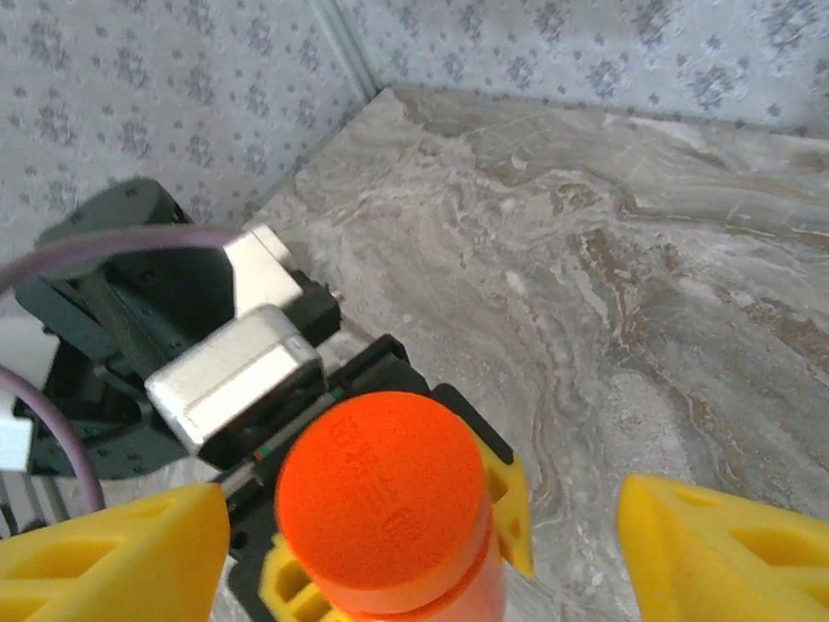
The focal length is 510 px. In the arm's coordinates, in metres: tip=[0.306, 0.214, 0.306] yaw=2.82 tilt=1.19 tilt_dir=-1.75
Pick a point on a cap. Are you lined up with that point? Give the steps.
Cap: pixel (378, 481)
Where the gripper would land if it went straight down: (448, 528)
Gap right in the image ≈ -0.014 m
Gap up in the image ≈ 0.011 m
Image right, in the arm's axes = (cos(yaw), sin(yaw)) = (cos(2.82), sin(2.82)) = (-0.949, 0.316)
Image up, in the arm's axes = (-sin(yaw), cos(yaw)) = (-0.316, -0.949)
Move = gap right · image right + gap up · image up = -0.014 · (-0.949, 0.316) + 0.011 · (-0.316, -0.949) = (0.010, -0.015) m
New position = tip + move = (0.306, 0.214) + (0.010, -0.015) = (0.316, 0.199) m
Distance to move = √(0.010² + (-0.015)²) = 0.018 m
Lined up (within 0.02 m)? 0.018 < 0.02, so yes
